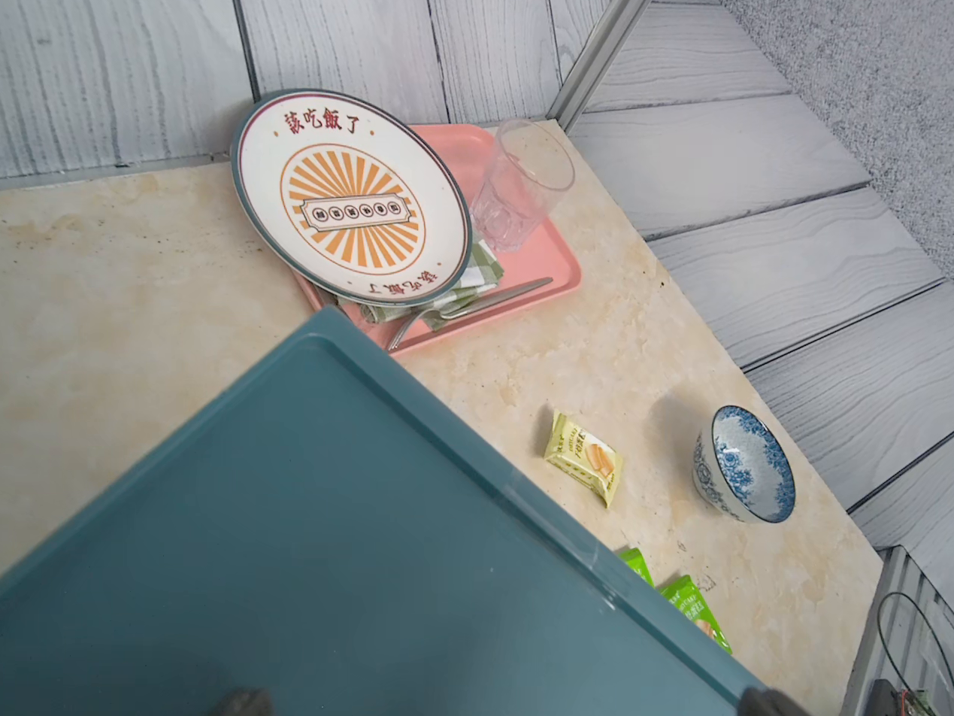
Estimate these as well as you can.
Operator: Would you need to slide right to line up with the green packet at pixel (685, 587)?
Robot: Yes.
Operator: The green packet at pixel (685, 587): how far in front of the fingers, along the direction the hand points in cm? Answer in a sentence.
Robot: Looking down the gripper's axis, the fingertips are behind the green packet at pixel (685, 587) by 26cm.
